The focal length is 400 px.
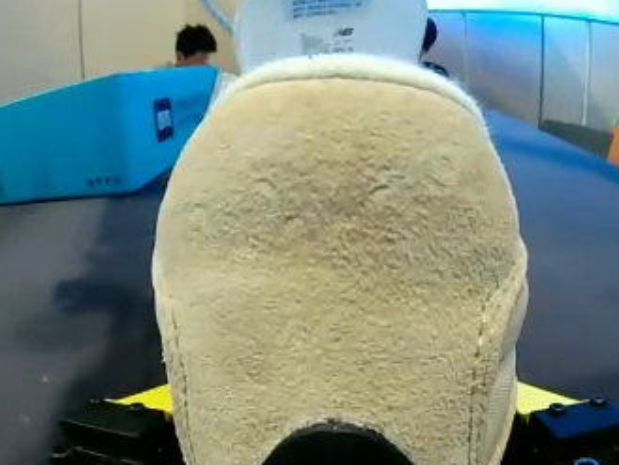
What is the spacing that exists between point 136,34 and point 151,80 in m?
2.293

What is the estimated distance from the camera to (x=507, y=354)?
0.066 m

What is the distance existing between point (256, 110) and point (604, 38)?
2.330 meters

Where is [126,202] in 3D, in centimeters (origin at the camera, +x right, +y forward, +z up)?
(-20.3, 40.9, 3.2)

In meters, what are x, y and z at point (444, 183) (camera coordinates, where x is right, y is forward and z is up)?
(0.022, 0.061, 0.008)

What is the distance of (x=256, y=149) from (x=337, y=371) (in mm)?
38

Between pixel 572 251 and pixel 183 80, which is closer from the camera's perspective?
pixel 572 251

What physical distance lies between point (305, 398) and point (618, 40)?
2384 mm

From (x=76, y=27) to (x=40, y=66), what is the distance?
35.6 centimetres

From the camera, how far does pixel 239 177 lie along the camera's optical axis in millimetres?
64

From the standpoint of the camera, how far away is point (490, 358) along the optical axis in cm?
6.2

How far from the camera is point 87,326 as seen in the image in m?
0.201

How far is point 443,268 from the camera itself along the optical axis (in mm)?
62

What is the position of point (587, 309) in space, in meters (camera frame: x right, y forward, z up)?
(0.153, 0.179, -0.044)

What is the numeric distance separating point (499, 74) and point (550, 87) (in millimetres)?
293

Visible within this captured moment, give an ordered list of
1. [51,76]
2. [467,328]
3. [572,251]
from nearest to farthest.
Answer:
[467,328] → [572,251] → [51,76]

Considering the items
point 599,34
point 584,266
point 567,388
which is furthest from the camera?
point 599,34

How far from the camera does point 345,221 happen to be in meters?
0.062

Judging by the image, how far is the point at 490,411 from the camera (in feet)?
0.205

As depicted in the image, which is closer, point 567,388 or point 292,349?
point 292,349

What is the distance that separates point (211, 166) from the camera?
0.065 meters

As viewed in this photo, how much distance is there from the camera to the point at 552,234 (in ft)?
0.884

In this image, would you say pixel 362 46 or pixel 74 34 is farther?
pixel 74 34
